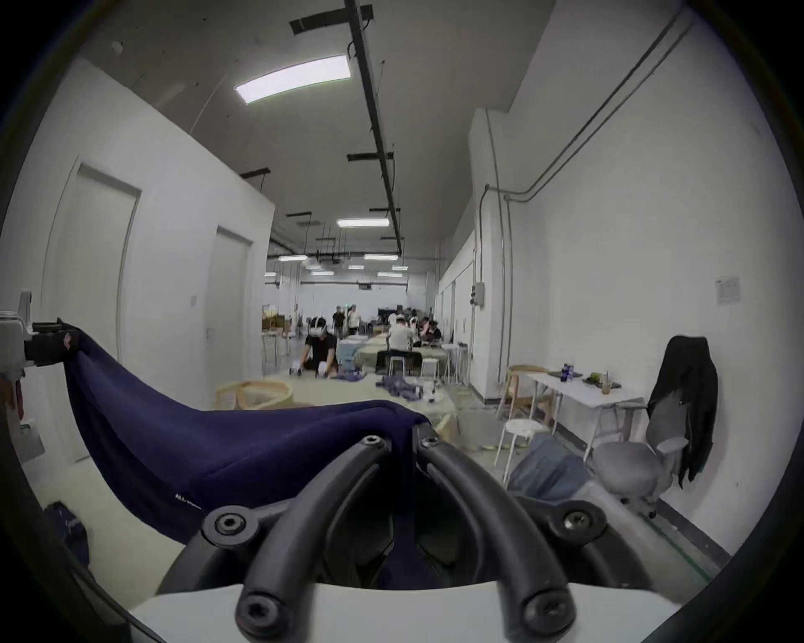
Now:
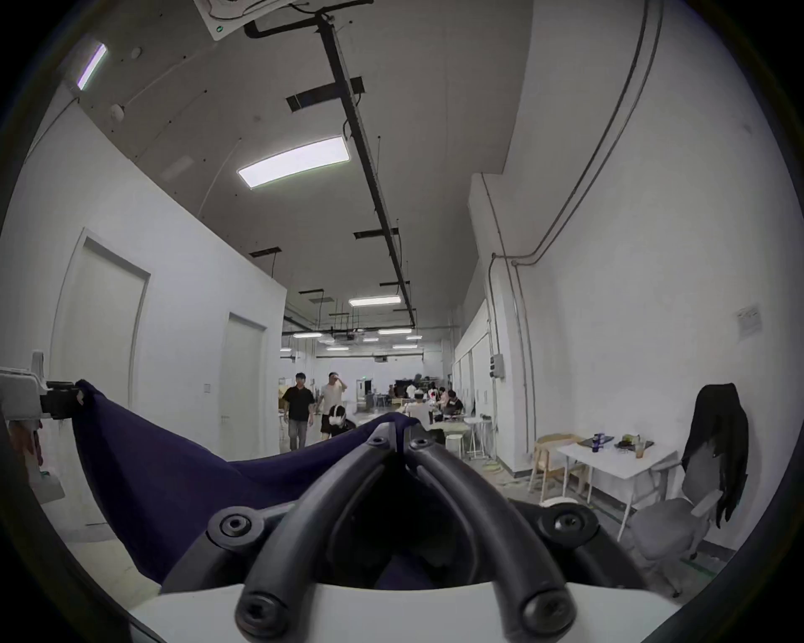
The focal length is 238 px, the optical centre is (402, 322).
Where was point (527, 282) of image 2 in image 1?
[517, 218]
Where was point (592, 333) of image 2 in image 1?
[573, 273]
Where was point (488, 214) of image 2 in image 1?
[486, 148]
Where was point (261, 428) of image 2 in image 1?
[245, 345]
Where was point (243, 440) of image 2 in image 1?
[227, 354]
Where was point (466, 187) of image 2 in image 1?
[468, 120]
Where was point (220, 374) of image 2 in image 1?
[206, 287]
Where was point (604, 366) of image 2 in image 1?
[581, 307]
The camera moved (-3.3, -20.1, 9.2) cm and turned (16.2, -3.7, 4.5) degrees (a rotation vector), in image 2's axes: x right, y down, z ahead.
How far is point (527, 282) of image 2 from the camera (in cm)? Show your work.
Match in image 1: (517, 218)
Lens distortion: too large to triangulate
Estimated depth ≈ 333.3 cm
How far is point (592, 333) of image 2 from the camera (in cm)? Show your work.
Match in image 1: (573, 273)
Lens distortion: too large to triangulate
Estimated depth ≈ 203.6 cm
